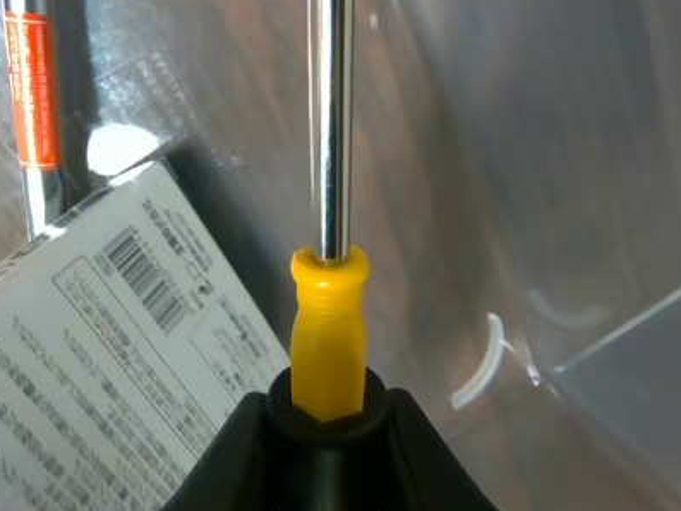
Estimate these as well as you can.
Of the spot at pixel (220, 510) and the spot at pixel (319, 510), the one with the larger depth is the spot at pixel (319, 510).
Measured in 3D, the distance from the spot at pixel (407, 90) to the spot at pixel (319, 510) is 11.9cm.
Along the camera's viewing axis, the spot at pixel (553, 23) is 16.3cm out.
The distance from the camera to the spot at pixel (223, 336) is 14.4cm.
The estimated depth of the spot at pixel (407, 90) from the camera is 16.0cm.
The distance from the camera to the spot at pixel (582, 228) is 19.5cm.
